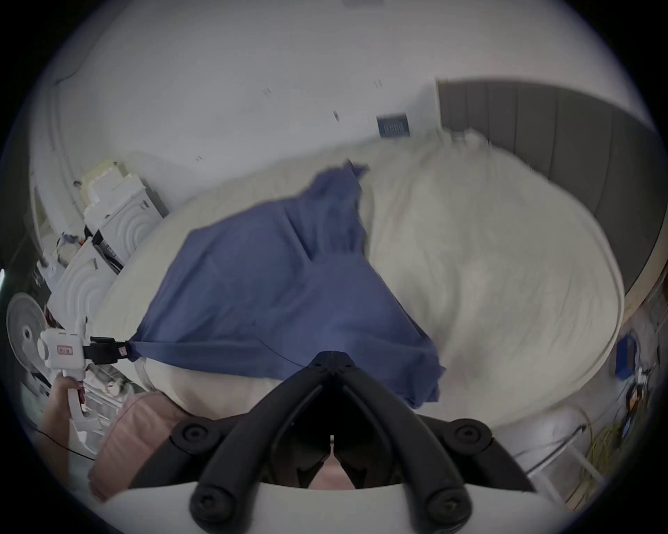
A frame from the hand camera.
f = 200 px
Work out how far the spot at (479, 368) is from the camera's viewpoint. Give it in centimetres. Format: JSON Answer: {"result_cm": 15.1}
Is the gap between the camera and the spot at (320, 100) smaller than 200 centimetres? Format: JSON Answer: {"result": true}
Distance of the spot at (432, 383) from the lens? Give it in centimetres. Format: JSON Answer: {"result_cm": 15.4}
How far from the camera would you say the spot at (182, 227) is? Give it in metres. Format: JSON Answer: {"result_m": 0.715}
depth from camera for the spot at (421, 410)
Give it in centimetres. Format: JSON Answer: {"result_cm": 14.9}
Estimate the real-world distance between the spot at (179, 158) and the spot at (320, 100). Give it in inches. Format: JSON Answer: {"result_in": 43.5}
